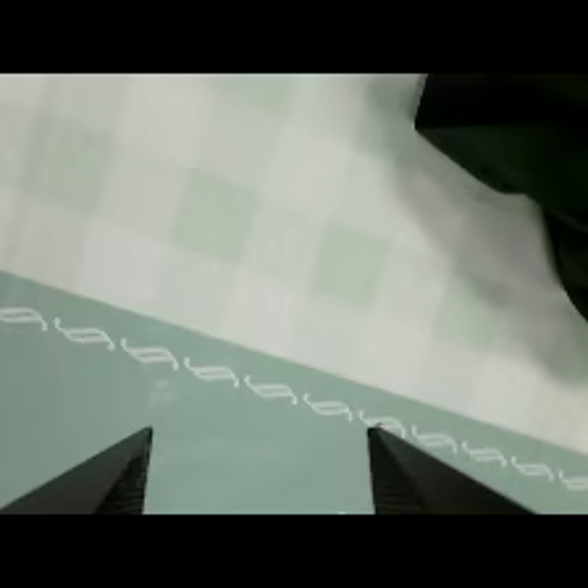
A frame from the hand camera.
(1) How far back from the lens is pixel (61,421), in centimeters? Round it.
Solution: Pixel (61,421) sits about 33 centimeters away.
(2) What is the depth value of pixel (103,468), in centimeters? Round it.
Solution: Around 16 centimeters.
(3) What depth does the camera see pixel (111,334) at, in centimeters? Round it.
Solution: The camera is 33 centimeters from pixel (111,334).
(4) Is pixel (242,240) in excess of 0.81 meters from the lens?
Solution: No
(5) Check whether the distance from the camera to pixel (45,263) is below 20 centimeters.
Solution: No
